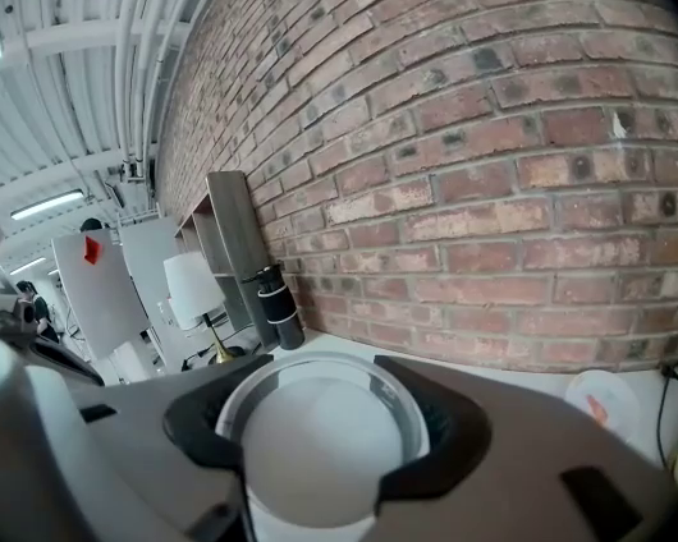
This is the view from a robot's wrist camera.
[request] I'd like the distance from the camera to point (244, 267).
[reply] 22.6 inches
[request] Judging by depth only, is point (435, 162) nearer to the viewer than point (326, 128)? Write 1 for yes and 0 for no.
[reply] 1
[request] Compared to point (457, 286), how much farther from the lens is point (383, 284)?
[reply] 3.6 inches
